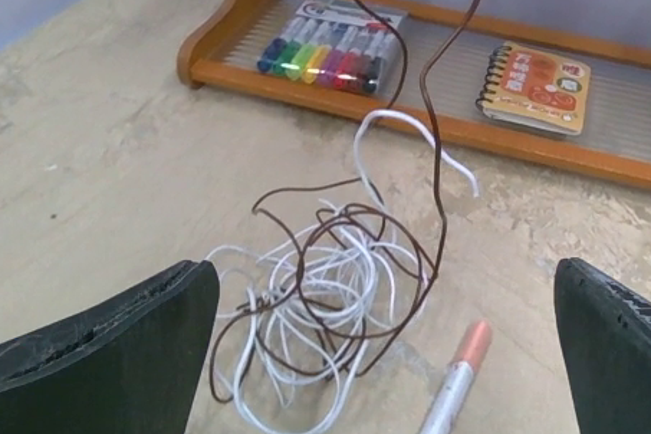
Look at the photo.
Tell me how much farther the gripper must advance to line up with the notebook. Give it in cm. A rough figure will do. Answer: 32 cm
If I wanted my jaws lined up with the notebook, how far would I slide sideways, in cm? A rough figure will do. Answer: 11 cm right
